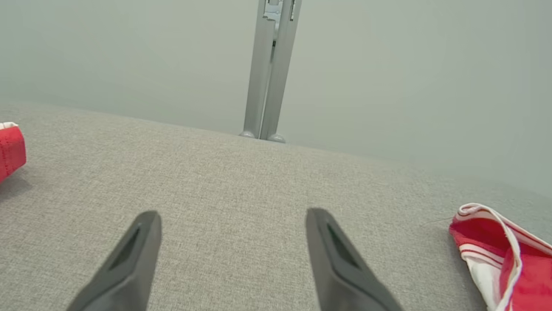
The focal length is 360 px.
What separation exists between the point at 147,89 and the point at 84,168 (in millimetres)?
489

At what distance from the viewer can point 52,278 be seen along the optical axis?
213mm

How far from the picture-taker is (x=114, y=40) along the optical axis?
0.741 m

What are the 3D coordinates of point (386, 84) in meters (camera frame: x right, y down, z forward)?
(0.212, -0.137, 0.770)

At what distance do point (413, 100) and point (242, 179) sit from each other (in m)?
0.529

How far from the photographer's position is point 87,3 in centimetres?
71.0

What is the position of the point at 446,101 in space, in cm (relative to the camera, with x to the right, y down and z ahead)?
(32.8, -10.2, 77.6)

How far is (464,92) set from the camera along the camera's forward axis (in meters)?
0.767

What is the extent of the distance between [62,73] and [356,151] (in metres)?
0.679

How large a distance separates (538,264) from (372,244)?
4.45 inches

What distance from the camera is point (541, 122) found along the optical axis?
2.574 ft

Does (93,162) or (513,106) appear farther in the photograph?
(513,106)

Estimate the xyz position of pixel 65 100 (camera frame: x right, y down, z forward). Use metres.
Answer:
(-0.491, -0.131, 0.799)

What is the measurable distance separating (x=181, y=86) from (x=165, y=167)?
1.512ft

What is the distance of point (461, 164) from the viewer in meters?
0.831

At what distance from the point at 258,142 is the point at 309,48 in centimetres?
34.3

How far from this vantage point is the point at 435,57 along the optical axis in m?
0.743

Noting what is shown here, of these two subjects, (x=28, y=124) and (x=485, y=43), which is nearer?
(x=28, y=124)

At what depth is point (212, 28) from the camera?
28.61 inches

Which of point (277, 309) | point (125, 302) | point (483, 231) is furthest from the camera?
point (483, 231)

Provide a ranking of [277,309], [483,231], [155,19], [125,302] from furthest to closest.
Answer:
[155,19]
[483,231]
[277,309]
[125,302]

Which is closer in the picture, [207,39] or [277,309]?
[277,309]

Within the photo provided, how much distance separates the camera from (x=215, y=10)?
2.337 ft
